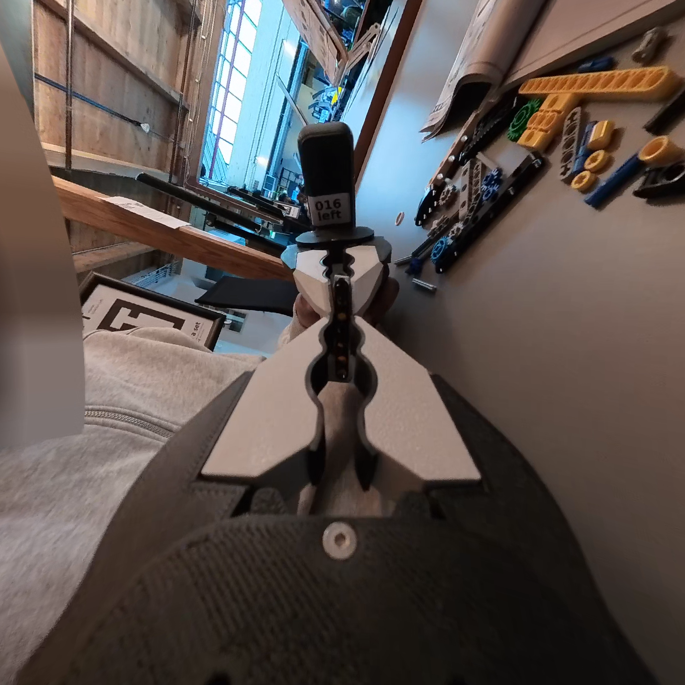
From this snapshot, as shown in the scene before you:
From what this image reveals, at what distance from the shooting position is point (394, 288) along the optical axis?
255 millimetres

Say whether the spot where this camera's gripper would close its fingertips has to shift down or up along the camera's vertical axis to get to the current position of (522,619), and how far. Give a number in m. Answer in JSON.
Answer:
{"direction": "down", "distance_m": 0.054}

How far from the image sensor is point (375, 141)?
2.177 feet

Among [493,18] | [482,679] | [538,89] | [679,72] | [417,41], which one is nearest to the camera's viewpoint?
[482,679]

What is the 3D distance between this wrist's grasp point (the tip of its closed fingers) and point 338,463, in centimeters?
14.3

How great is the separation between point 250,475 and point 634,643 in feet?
0.36

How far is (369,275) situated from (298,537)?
0.16 meters

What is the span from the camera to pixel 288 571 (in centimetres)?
4.6

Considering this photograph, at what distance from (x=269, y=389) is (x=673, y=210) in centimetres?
14.5

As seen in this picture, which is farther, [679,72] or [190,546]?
[679,72]

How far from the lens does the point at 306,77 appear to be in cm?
496.8

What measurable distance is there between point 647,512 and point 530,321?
3.13 inches

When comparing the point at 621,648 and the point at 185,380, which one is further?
the point at 185,380

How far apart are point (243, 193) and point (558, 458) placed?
1.81m

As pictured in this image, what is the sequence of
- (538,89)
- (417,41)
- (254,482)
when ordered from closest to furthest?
(254,482) < (538,89) < (417,41)

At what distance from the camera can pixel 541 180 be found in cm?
15.5

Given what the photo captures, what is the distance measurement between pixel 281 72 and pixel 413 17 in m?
5.91

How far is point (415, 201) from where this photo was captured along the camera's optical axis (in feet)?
1.05

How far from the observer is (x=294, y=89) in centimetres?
495.8

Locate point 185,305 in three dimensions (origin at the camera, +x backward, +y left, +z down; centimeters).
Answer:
(-74.8, 40.8, -9.6)

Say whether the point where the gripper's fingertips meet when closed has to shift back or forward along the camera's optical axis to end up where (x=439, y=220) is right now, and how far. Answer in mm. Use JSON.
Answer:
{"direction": "forward", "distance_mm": 86}

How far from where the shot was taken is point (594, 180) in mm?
125

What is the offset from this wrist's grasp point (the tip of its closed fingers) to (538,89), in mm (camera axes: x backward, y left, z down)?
(-13, -113, -131)

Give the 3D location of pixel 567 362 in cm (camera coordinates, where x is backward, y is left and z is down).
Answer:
(-11.4, -8.9, 0.8)

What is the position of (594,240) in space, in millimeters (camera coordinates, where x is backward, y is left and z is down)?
(-118, -104, -42)

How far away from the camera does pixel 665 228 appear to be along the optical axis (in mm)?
96

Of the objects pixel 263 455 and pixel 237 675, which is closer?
pixel 237 675
